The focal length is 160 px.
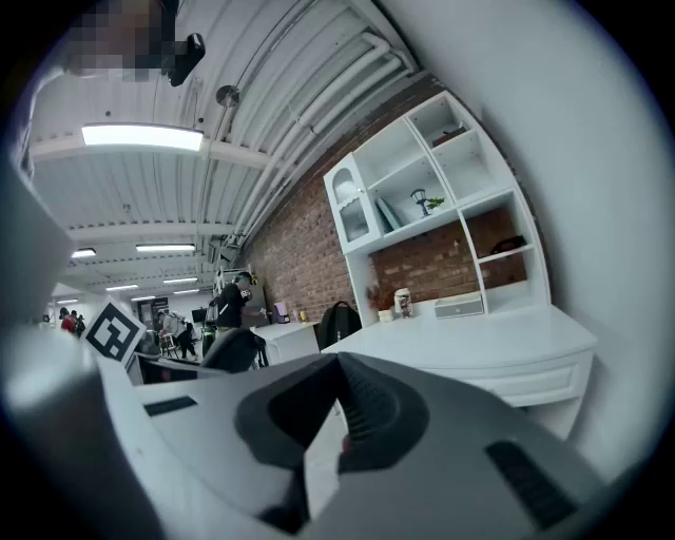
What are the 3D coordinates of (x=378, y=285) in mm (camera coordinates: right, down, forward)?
(312, 119, 1240)

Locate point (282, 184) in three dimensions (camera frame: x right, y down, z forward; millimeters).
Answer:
(-753, -1150, 1905)

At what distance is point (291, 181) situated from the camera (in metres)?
1.912

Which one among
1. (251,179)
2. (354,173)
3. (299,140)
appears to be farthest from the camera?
(251,179)

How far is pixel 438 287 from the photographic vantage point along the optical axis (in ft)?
3.073

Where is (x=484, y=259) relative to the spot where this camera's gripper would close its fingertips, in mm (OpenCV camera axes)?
(620, -97, 425)

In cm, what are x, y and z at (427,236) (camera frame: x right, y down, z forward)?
(58.7, -22.2, 96.1)

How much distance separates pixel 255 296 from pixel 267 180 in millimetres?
1891

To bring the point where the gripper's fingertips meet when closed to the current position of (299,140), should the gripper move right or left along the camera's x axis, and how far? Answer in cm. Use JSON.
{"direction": "left", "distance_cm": 42.7}

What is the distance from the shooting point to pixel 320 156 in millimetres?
1579

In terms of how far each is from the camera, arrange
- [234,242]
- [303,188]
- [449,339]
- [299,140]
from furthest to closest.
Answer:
[234,242] > [303,188] > [299,140] > [449,339]

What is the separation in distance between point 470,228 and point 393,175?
21.85 inches

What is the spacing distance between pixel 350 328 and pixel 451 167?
1212 mm

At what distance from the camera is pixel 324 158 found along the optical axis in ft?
5.084

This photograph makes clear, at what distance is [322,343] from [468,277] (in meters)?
1.103

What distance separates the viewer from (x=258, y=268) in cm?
290.6

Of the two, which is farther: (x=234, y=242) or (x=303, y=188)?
(x=234, y=242)

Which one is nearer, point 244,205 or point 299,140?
point 299,140

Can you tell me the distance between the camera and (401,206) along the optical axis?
996 millimetres

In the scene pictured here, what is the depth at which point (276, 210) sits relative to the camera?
231.2 cm

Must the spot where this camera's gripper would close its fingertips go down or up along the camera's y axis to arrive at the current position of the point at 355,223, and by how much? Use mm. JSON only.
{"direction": "up", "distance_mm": 348}

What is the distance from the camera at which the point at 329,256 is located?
1586mm

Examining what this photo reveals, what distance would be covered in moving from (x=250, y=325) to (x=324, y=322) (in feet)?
5.996

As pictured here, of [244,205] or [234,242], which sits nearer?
[244,205]

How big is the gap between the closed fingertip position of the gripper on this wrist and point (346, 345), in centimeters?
73.6

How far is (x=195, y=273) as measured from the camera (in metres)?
3.712

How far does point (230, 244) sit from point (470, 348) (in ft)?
12.891
